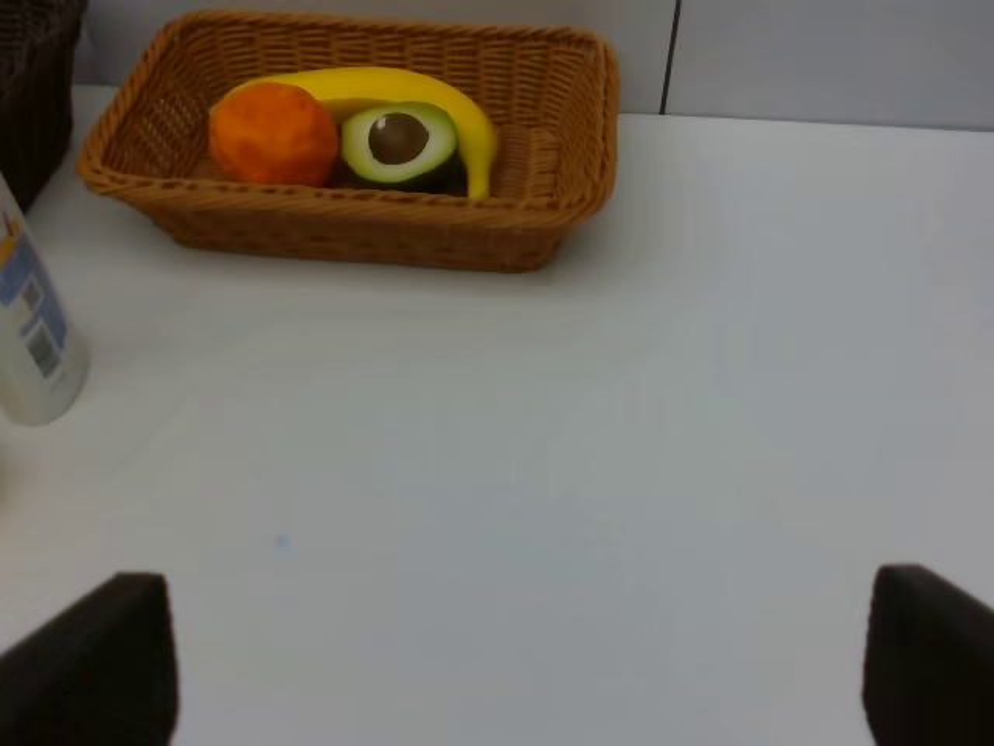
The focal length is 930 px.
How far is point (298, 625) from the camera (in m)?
0.406
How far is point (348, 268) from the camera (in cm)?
56.8
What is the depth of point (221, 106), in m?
0.559
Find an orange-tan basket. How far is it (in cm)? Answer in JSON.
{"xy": [544, 187], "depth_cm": 61.4}
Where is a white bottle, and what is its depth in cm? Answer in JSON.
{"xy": [33, 336], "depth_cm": 45.2}
